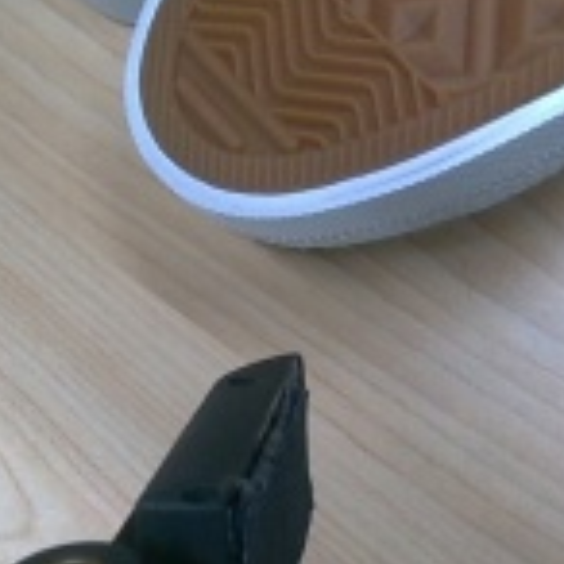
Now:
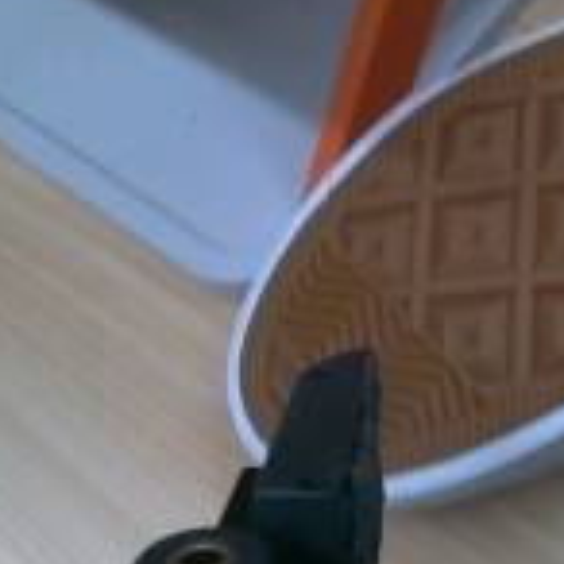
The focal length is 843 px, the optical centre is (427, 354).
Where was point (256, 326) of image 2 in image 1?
[161, 24]
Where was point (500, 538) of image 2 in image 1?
[434, 301]
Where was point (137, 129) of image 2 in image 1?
out of view
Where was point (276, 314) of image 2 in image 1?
[186, 10]
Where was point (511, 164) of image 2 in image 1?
out of view
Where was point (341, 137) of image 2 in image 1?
out of view
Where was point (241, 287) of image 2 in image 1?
out of view
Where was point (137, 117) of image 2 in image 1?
out of view
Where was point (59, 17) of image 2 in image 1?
out of view
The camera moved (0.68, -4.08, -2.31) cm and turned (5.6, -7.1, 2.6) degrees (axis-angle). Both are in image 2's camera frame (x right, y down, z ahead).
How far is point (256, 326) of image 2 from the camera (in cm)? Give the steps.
In image 1: (161, 24)
Lens distortion: small
With the camera's turn undone = (161, 24) rotated by (-5.6, 7.1, -2.6) degrees = (267, 134)
Disparity in y = 134 − 326 = -192 px
Pixels from centre = 134 − 354 = -220 px
Depth = (focal length × move down − pixels from centre × move ahead) ÷ disparity = (843 × (-4.08) − (-220) × (-2.31)) ÷ (-192) = (-3439.44 − 508.2) ÷ (-192) = -3947.64 ÷ (-192) = 20.6 cm
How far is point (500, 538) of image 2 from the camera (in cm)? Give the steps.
In image 1: (434, 301)
Lens distortion: small
With the camera's turn undone = (434, 301) rotated by (-5.6, 7.1, -2.6) degrees = (539, 381)
Disparity in y = 381 − 538 = -157 px
Pixels from centre = 381 − 354 = 27 px
Depth = (focal length × move down − pixels from centre × move ahead) ÷ disparity = (843 × (-4.08) − 27 × (-2.31)) ÷ (-157) = (-3439.44 − (-62.37)) ÷ (-157) = -3377.07 ÷ (-157) = 21.5 cm
